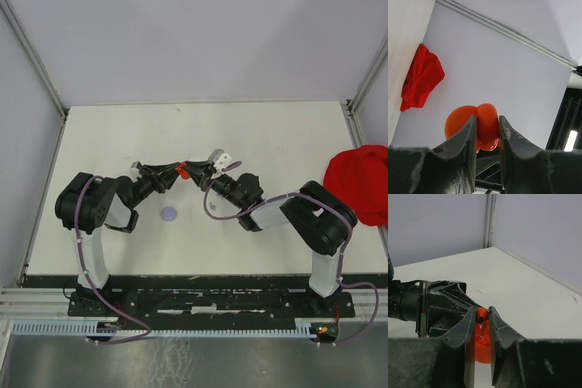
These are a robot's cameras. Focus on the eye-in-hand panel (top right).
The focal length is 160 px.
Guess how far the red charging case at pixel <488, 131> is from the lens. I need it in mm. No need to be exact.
roughly 136 millimetres
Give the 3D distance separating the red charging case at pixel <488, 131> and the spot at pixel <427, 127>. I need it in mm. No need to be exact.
roughly 724 millimetres
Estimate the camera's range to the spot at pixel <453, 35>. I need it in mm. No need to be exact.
roughly 775 millimetres
